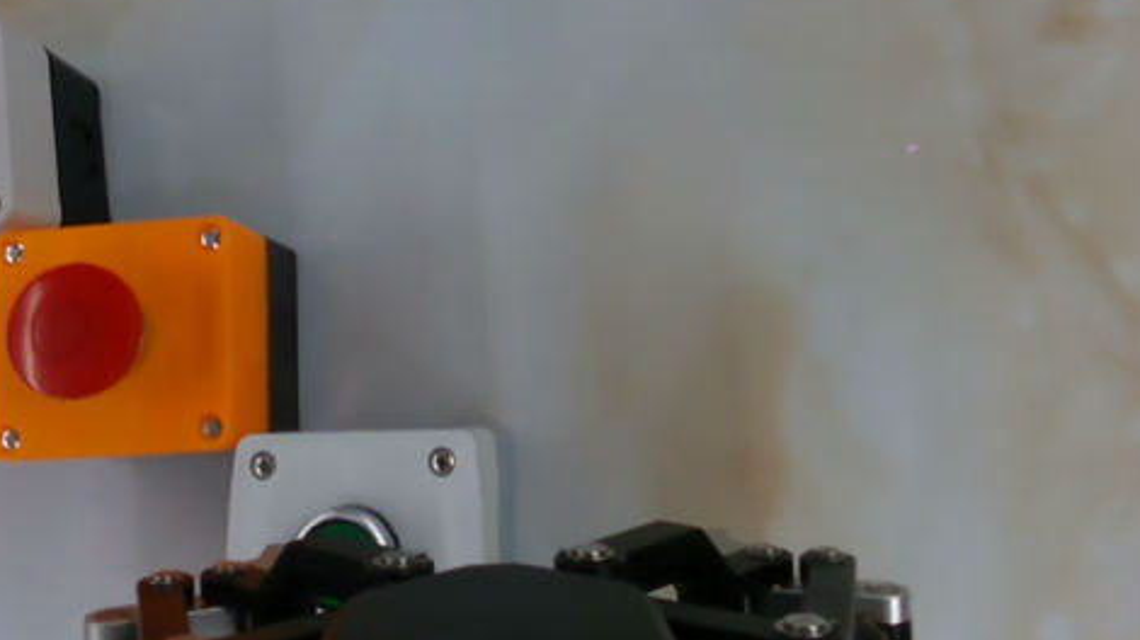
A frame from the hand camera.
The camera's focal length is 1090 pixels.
[request] Is less or more of the red button at 73,321 found on the photo's left half than on its right half?
[reply] more
[request] If one sentence says the red button at 73,321 is not left of centre and another says the red button at 73,321 is not right of centre, which sentence is correct, the second or the first?
[reply] the second
